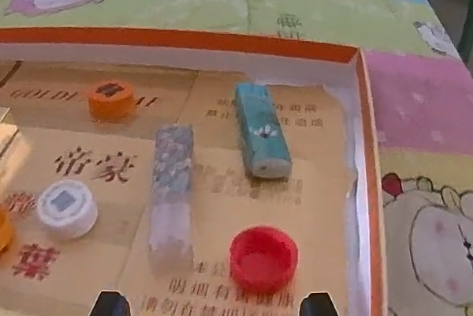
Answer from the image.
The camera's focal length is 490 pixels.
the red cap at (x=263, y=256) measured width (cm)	3
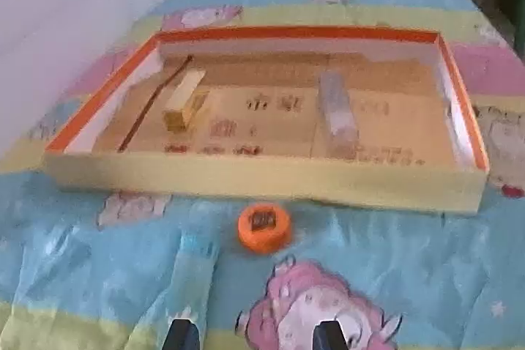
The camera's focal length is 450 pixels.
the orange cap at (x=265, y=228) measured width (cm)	3
